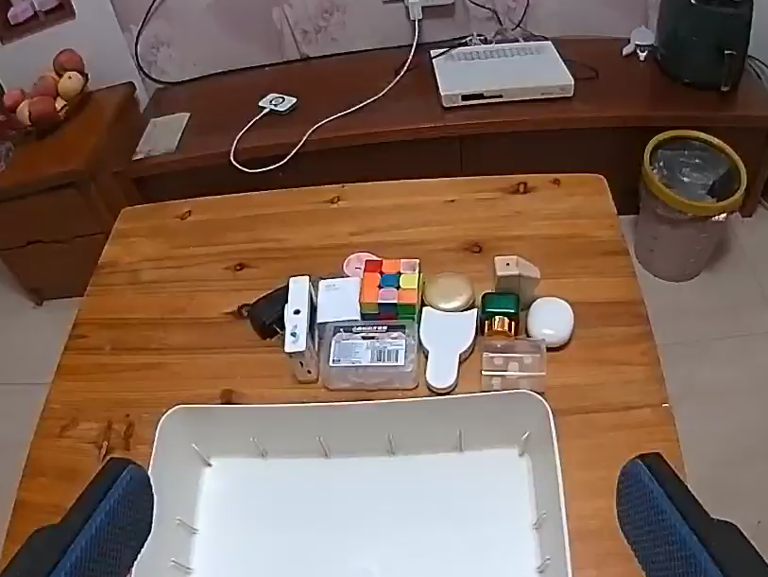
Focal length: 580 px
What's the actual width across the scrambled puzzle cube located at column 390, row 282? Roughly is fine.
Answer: Looks like 6 cm.
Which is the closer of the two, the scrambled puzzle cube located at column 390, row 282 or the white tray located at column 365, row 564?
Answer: Going with the white tray.
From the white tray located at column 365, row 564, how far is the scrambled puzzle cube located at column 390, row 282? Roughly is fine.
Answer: About 25 cm, straight-line.
